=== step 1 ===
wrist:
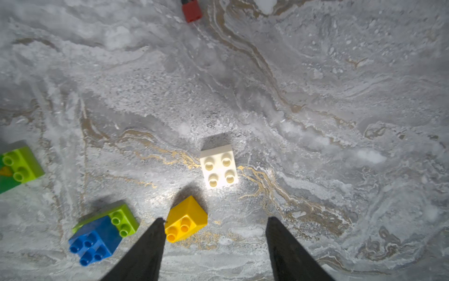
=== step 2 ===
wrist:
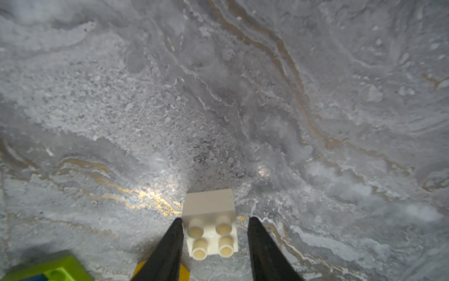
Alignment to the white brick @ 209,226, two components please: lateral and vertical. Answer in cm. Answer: Shift 0.5 cm left and 0.4 cm up.
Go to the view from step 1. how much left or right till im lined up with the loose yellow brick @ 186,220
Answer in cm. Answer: Close to 3.1 cm left.
